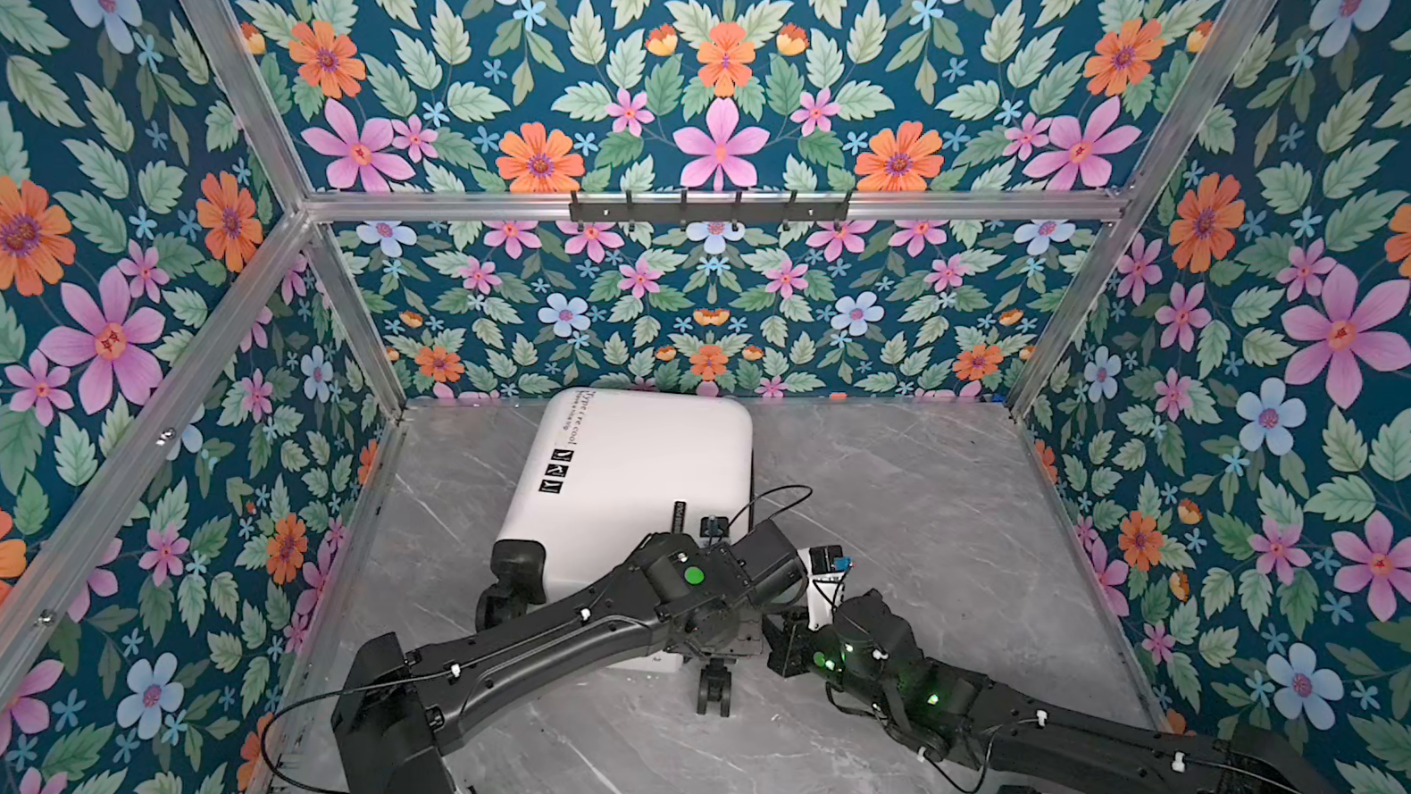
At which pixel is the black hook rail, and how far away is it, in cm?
(630, 213), 93.5 cm
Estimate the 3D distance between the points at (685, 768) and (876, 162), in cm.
85.6
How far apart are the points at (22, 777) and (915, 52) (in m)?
1.181
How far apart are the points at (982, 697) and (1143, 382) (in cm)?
62.7
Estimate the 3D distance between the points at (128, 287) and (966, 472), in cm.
117.2
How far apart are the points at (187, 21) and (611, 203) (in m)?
0.519
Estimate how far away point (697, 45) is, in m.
0.793
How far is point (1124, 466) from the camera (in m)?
0.992
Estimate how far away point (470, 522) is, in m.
1.057
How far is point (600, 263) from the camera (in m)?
1.037
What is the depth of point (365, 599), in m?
0.973
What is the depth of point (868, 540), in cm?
104.0
